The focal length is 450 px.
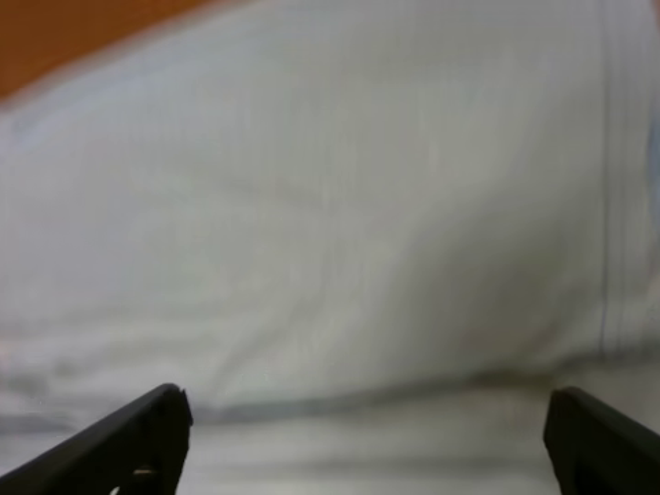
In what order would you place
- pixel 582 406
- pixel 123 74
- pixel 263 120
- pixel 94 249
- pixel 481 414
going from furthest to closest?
1. pixel 94 249
2. pixel 123 74
3. pixel 263 120
4. pixel 481 414
5. pixel 582 406

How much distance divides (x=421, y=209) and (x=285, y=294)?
8.4 centimetres

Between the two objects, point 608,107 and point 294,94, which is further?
point 294,94

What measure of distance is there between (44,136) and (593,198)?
301mm

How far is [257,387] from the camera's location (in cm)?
24.8

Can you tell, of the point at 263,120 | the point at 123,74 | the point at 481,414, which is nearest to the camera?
the point at 481,414

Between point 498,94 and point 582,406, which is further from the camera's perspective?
point 498,94

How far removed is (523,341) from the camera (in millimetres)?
194

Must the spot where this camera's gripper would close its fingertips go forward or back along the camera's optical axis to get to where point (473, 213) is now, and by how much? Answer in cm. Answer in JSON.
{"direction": "forward", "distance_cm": 10.0}

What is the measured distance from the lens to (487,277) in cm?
19.6

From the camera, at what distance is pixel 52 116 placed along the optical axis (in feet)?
0.902

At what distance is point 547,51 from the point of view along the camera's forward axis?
0.576ft

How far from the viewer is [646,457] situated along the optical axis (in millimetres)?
59

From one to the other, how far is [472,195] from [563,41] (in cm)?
7.2

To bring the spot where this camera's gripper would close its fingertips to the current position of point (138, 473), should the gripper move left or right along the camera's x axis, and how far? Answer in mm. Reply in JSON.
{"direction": "left", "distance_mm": 41}

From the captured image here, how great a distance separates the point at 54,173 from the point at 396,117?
211 mm

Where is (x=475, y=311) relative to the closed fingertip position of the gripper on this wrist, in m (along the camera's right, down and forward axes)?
(0.059, -0.005, 0.105)

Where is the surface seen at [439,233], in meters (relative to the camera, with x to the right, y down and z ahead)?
(0.050, -0.007, 0.201)

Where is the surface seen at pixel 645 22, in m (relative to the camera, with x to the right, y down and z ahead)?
(0.123, -0.087, 0.162)

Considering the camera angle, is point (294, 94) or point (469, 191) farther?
point (294, 94)

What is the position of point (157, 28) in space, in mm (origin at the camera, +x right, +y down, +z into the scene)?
(-90, -116, 241)

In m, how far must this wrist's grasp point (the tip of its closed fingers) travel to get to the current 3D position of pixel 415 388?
0.130

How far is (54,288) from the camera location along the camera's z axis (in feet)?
0.961

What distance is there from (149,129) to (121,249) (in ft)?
0.234

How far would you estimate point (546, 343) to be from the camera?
0.625 feet

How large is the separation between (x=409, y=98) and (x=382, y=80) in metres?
0.015

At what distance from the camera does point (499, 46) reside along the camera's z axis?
0.182 meters
